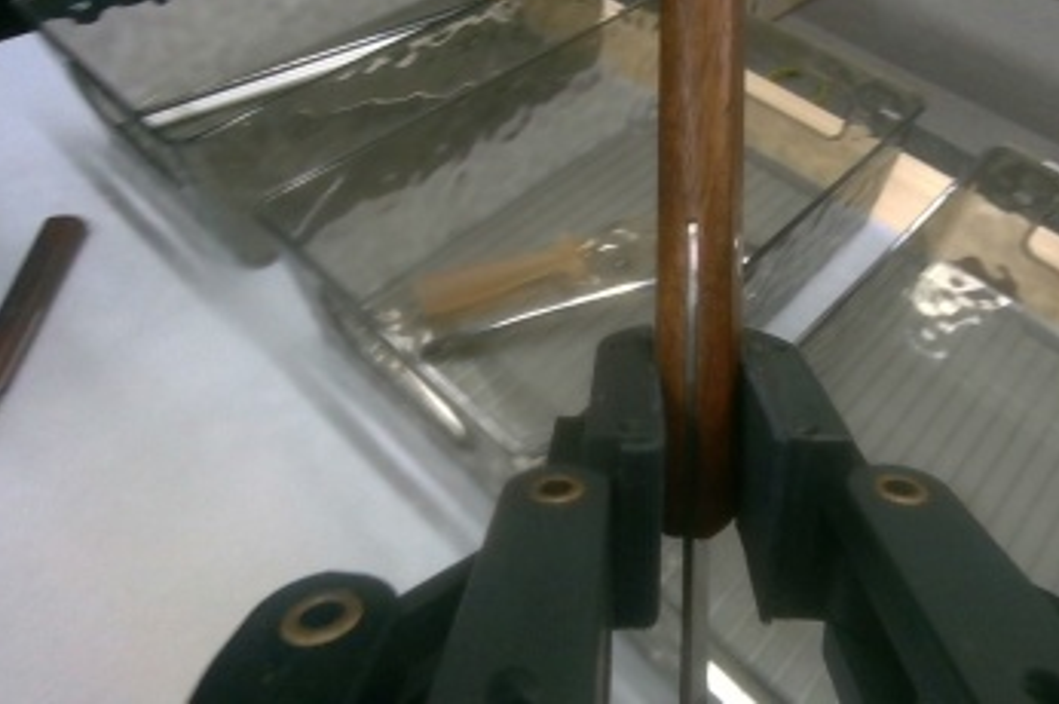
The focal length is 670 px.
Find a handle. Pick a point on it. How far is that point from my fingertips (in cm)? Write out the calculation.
Where the fingertips would meet: at (685, 377), depth: about 11.2 cm
Handle: at (463, 289), depth: about 30.6 cm
Forward = object depth - fingertip depth = 30.6 - 11.2 = 19.4 cm
Right of the fingertips: about -8.7 cm
Down from the fingertips: about -2.9 cm
Straight-line distance = sqrt(forward^2 + right^2 + down^2) = sqrt(19.4^2 + (-8.7)^2 + (-2.9)^2) = 21.5 cm
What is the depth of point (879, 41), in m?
1.913
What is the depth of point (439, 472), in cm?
26.8
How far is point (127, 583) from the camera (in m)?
0.236
